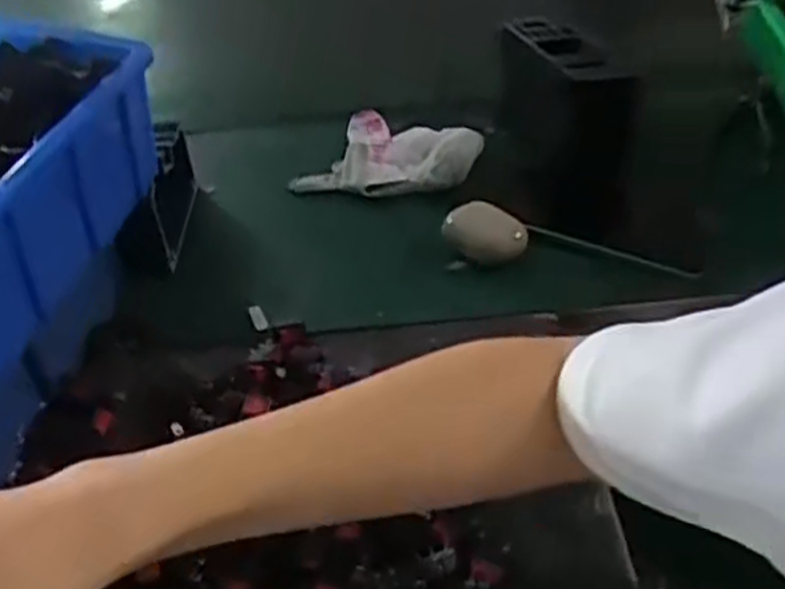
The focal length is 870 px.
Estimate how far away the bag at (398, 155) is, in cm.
69.5
